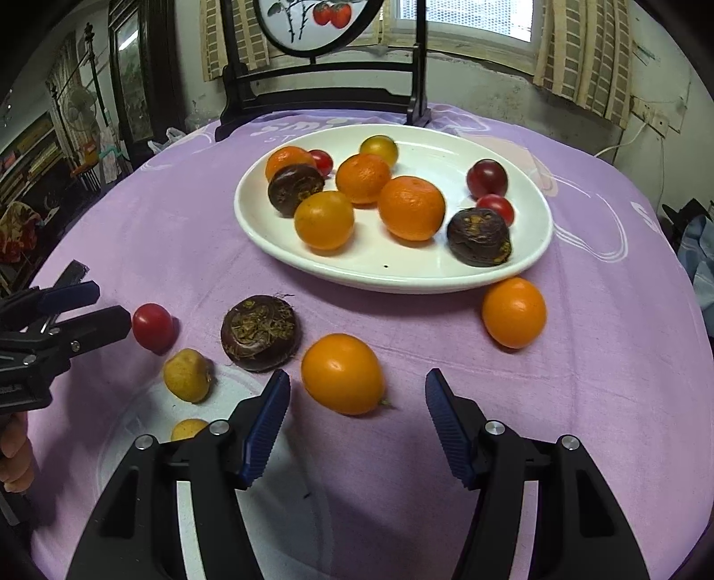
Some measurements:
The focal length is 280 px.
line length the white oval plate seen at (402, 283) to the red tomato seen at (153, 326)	5.7 inches
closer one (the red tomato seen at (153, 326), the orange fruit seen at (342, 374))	the orange fruit
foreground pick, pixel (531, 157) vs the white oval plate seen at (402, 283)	the white oval plate seen at (402, 283)
